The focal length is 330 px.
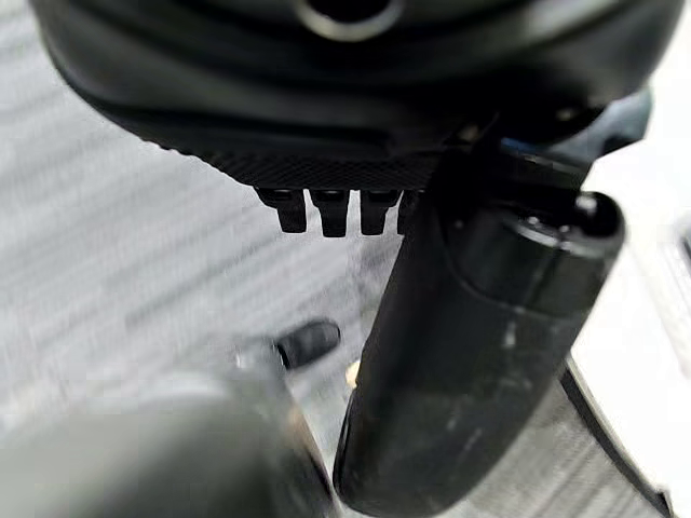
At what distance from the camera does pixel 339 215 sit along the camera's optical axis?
154 millimetres

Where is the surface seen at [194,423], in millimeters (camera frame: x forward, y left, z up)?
(128, 65, -59)

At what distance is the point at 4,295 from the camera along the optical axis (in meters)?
0.532

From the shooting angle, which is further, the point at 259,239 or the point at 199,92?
the point at 259,239

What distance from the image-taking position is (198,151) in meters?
0.071

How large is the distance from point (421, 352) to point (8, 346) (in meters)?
0.743

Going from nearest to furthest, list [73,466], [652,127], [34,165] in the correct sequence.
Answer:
1. [73,466]
2. [652,127]
3. [34,165]

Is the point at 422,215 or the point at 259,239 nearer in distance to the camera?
the point at 422,215

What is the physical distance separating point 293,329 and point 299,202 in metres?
0.481

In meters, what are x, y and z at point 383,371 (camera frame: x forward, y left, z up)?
(0.071, -0.005, -0.022)

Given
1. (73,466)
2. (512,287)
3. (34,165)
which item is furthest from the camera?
(34,165)

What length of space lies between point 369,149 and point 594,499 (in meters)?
0.841

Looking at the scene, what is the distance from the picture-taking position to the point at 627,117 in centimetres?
5.0

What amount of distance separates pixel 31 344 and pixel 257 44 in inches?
28.33

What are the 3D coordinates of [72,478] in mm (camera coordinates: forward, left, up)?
(110, 98, -70)

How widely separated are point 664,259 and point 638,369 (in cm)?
11.6

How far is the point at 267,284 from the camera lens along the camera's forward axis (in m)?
0.604

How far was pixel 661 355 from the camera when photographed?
0.290 metres

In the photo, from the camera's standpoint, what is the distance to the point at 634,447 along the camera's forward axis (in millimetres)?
264

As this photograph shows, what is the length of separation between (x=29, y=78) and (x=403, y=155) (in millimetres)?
935

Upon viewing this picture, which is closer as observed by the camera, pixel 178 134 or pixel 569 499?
pixel 178 134

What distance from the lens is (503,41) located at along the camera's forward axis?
4.2 centimetres

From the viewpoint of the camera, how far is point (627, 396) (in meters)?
0.273
